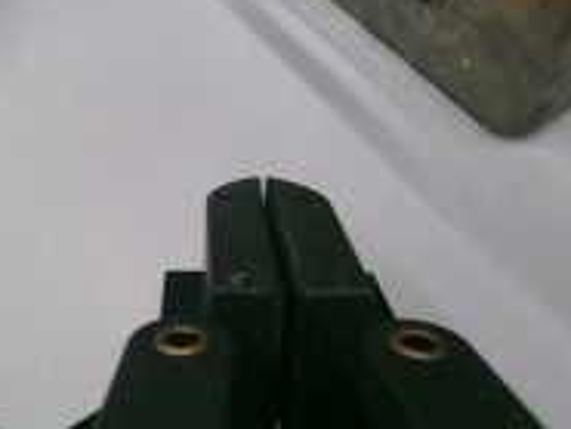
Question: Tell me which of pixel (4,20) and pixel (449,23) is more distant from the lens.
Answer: Pixel (4,20) is farther.

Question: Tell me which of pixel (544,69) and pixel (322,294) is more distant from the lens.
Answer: Pixel (544,69) is farther.

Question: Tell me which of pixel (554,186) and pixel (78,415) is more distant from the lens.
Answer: Pixel (554,186) is farther.

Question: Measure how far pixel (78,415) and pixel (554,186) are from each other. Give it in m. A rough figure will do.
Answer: About 0.15 m.

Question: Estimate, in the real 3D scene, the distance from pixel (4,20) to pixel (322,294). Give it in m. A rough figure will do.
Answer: I get 0.24 m.

